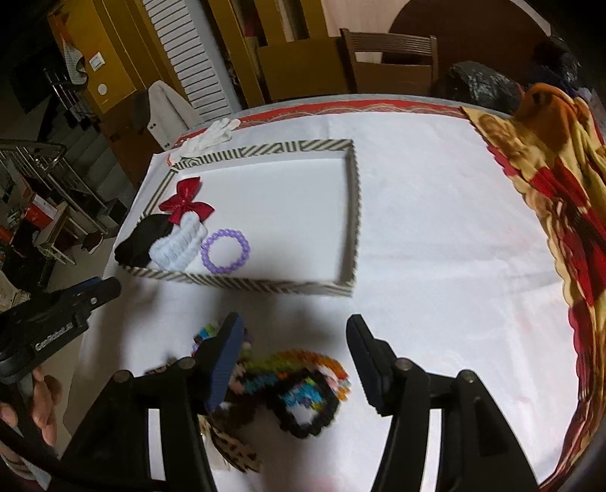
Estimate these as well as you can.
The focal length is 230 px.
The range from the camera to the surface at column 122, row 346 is 24.9 centimetres.
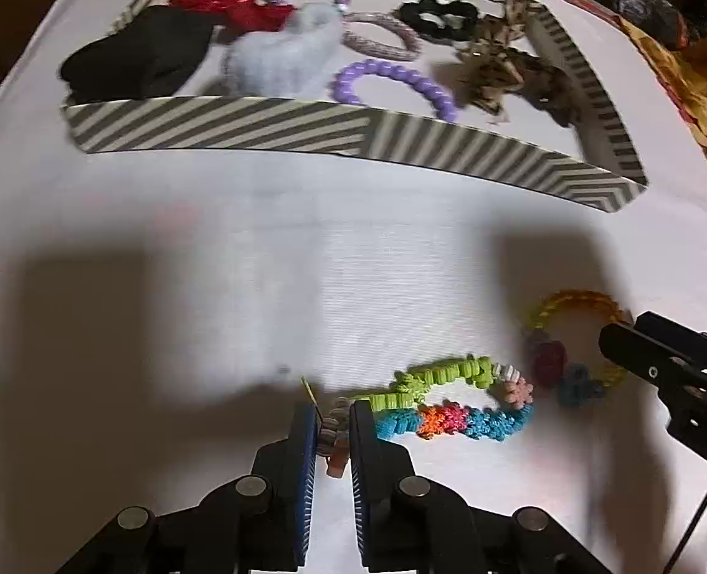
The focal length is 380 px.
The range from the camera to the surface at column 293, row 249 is 16.2 centimetres.
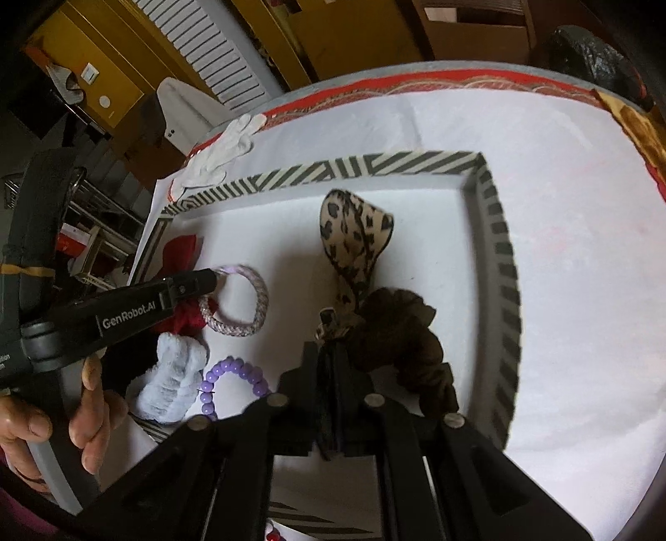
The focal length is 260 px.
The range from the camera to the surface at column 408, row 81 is 24.6 centimetres.
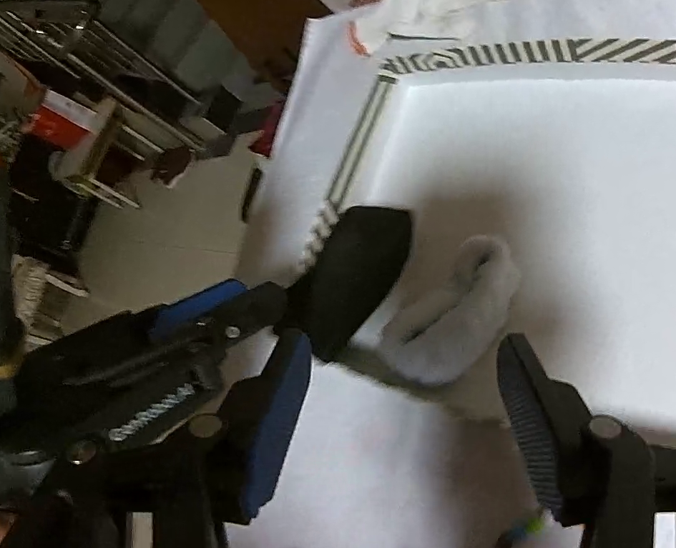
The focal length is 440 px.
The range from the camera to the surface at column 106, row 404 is 11.9 centimetres.
